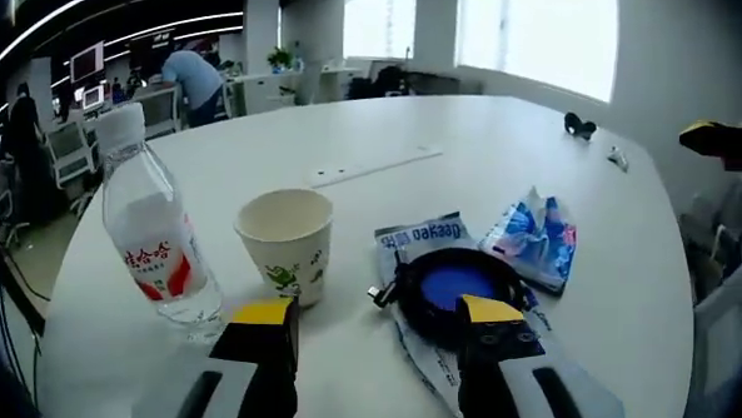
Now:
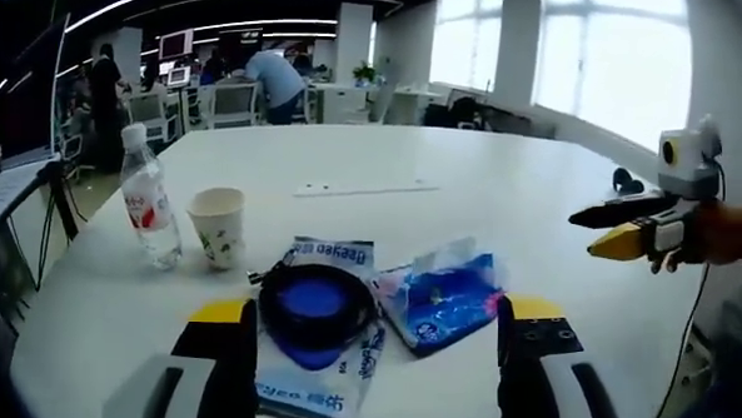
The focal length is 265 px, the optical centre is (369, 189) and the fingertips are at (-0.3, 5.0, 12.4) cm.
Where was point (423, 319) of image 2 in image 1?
[557, 261]
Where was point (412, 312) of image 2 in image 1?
[547, 259]
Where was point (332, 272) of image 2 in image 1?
[455, 254]
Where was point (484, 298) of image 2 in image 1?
[563, 234]
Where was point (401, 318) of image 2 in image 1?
[540, 268]
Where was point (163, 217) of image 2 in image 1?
[200, 267]
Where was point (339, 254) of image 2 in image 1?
[437, 234]
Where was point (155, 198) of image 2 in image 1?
[185, 237]
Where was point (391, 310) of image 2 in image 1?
[522, 268]
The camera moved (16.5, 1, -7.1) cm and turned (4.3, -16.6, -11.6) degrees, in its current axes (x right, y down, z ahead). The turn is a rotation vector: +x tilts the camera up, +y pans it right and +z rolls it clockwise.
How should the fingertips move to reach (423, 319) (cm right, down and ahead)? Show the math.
Same point in image 1: (557, 261)
Lens distortion: too large to triangulate
Depth ≈ 22.3 cm
Right of the camera ≈ 5.0 cm
Down from the camera ≈ 12.1 cm
From the fingertips = (right, down, depth) − fingertips = (5.0, 12.1, 22.3) − (-0.3, 5.0, 12.4) = (5.3, 7.1, 9.9) cm
Between the fingers? no
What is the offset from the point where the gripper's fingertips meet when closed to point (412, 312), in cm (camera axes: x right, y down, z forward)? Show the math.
Same point in image 1: (547, 259)
Lens distortion: too large to triangulate
Depth ≈ 22.4 cm
Right of the camera ≈ 3.9 cm
Down from the camera ≈ 11.3 cm
From the fingertips = (right, down, depth) − fingertips = (3.9, 11.3, 22.4) − (-0.3, 5.0, 12.4) = (4.2, 6.3, 10.0) cm
Between the fingers? no
